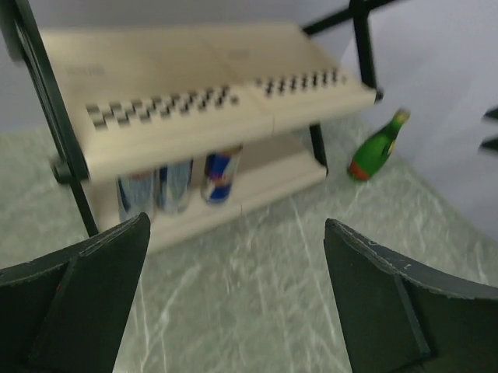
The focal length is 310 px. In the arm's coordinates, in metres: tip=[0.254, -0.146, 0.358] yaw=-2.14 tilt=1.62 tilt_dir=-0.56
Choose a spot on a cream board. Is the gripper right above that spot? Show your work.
Cream board: pixel (107, 70)
Where the gripper would land: (179, 371)
Gap right in the picture ≈ -0.155 m
Gap up in the picture ≈ 0.278 m
Picture right, in the arm's axes = (cos(yaw), sin(yaw)) = (cos(-2.14), sin(-2.14)) = (-0.539, -0.842)
Picture up, in the arm's axes = (-sin(yaw), cos(yaw)) = (0.842, -0.539)
Move = gap right × picture right + gap up × picture up = -0.155 × (-0.539, -0.842) + 0.278 × (0.842, -0.539) = (0.318, -0.019) m
Target = tip + move = (0.254, -0.146) + (0.318, -0.019) = (0.572, -0.165) m
Length of the move = √(0.318² + (-0.019)²) = 0.319 m
Lined up (within 0.02 m)? 0.319 ≥ 0.02, so no
